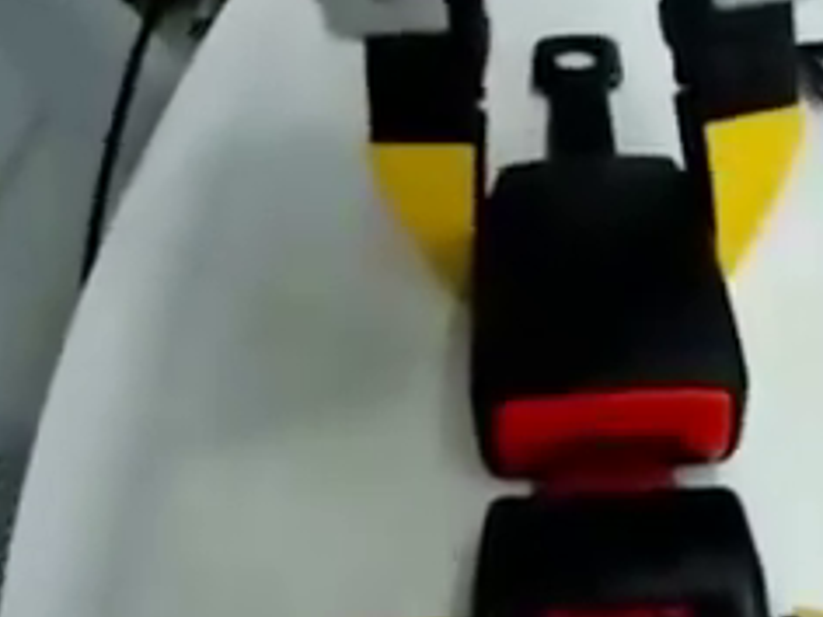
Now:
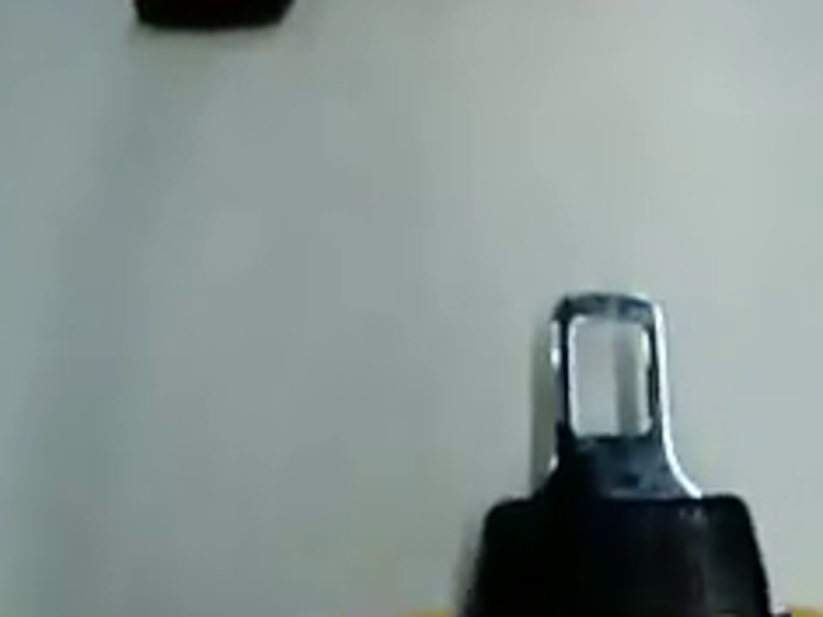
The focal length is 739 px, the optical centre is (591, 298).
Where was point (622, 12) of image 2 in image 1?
out of view
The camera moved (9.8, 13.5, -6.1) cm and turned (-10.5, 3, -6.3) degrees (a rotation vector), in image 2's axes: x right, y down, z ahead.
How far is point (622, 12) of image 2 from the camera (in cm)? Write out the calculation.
Same point in image 1: out of view, so can't triangulate
Depth ~ 20.7 cm
